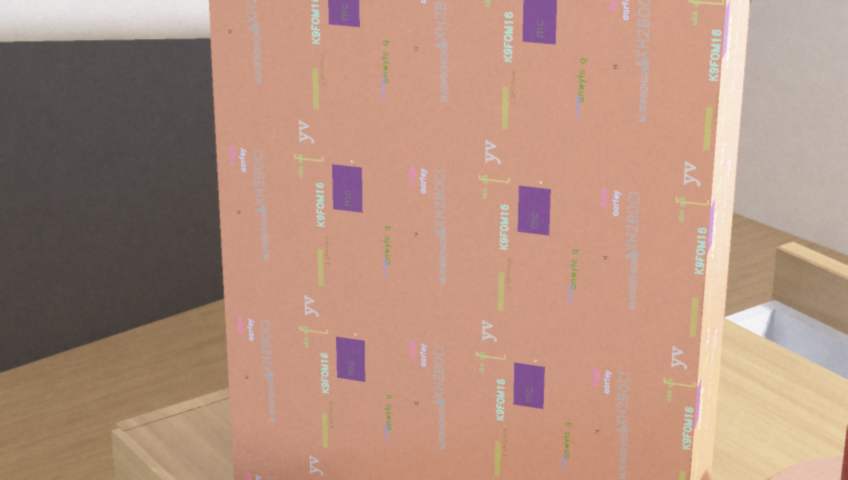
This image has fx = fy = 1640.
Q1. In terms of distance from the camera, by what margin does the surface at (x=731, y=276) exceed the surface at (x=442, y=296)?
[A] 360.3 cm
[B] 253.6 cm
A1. [A] 360.3 cm

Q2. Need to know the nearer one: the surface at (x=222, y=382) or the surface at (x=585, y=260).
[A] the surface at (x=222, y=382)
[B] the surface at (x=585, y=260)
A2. [B] the surface at (x=585, y=260)

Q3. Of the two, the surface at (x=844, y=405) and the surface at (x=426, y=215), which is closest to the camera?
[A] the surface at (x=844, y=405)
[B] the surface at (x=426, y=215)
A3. [B] the surface at (x=426, y=215)

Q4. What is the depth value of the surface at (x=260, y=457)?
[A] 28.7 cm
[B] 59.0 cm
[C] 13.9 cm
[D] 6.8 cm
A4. [B] 59.0 cm

